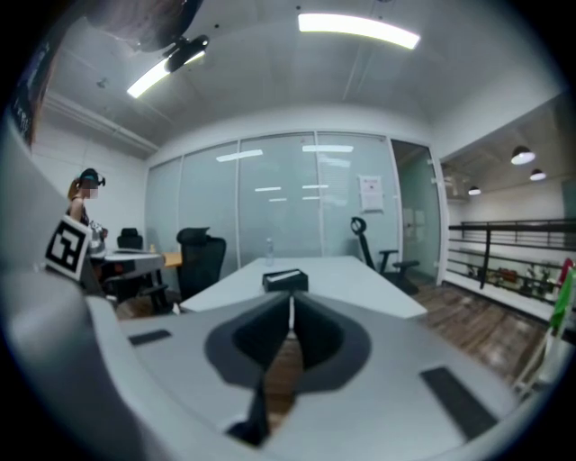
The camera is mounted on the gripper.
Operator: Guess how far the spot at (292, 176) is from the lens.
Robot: about 165 cm
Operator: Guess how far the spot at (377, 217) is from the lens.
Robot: about 157 cm
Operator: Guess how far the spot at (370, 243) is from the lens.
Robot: about 158 cm
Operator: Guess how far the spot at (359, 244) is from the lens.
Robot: about 159 cm
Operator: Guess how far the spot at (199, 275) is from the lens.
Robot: about 96 cm
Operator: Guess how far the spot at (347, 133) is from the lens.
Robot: about 158 cm
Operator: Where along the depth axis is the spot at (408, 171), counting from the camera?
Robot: about 174 cm
